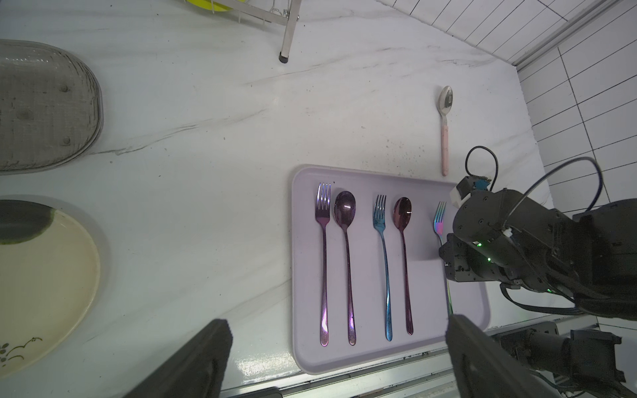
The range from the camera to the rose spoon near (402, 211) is 39 cm.
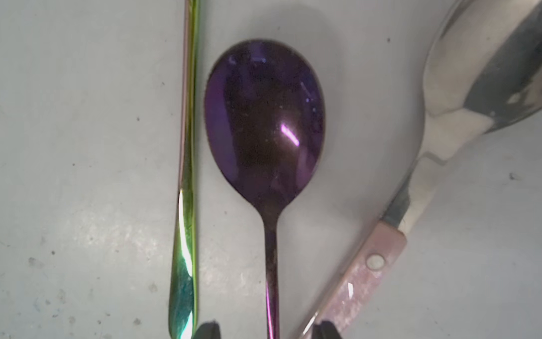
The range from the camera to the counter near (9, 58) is 12 cm.
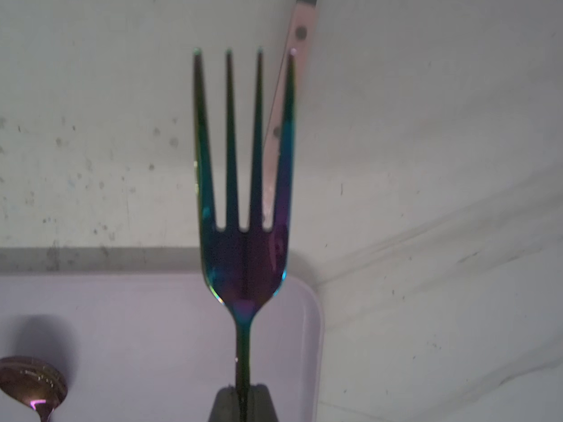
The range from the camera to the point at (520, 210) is 22 cm.
